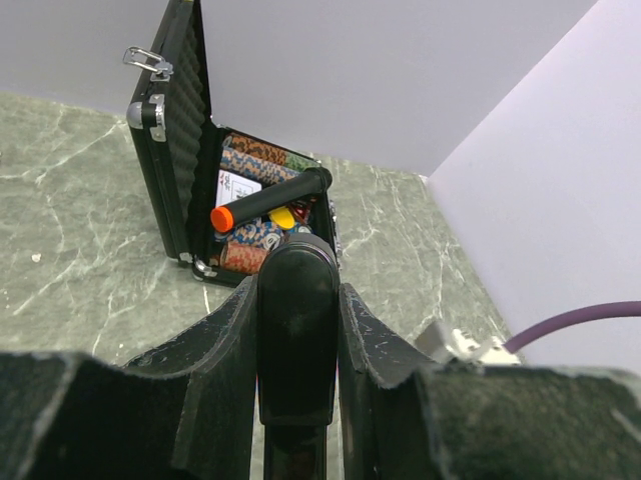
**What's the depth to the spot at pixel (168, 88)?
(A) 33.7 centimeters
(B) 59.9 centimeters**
(A)

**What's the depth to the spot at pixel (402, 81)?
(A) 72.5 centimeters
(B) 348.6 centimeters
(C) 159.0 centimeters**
(A)

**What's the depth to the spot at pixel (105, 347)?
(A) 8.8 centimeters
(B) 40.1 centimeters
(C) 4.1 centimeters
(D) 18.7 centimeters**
(B)

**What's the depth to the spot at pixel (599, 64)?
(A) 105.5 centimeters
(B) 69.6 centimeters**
(B)

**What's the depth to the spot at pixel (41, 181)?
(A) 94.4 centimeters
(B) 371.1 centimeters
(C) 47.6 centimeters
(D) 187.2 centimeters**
(C)

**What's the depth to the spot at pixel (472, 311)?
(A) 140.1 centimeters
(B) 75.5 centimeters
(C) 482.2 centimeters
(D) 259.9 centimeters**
(B)

